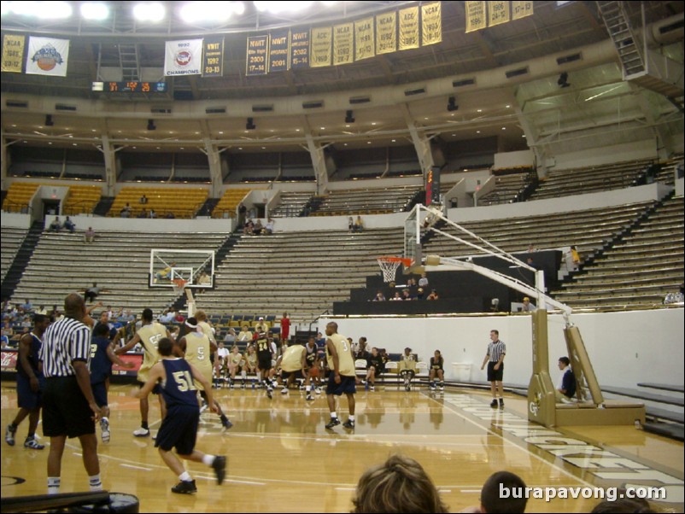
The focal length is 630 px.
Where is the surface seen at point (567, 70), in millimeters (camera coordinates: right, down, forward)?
(9255, -7674, 25938)

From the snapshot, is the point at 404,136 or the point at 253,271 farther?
the point at 404,136

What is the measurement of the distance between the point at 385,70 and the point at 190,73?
8.83 m

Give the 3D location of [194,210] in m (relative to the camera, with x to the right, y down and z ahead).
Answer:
(-7.98, -2.51, 33.97)

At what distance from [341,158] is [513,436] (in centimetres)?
2895

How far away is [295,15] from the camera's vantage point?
94.1 feet

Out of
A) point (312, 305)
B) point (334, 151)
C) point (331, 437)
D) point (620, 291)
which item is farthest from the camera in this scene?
point (334, 151)

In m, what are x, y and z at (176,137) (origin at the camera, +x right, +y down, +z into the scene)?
(-9.32, -6.68, 35.38)

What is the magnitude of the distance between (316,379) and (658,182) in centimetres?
1546

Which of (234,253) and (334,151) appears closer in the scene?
(234,253)

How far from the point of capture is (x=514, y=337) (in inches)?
669

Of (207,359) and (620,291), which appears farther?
(620,291)

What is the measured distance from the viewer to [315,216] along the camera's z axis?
31625 millimetres

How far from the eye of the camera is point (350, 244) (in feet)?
93.7

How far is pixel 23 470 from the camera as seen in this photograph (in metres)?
6.38

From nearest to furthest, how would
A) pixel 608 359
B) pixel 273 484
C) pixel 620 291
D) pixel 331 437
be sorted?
pixel 273 484 < pixel 331 437 < pixel 608 359 < pixel 620 291

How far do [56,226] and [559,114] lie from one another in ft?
81.3

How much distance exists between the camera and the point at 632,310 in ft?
46.4

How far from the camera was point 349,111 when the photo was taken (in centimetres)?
3184

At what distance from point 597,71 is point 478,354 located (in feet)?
49.0

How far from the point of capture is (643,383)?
40.9ft

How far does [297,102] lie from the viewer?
104 ft

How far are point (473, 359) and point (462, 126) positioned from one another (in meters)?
16.2
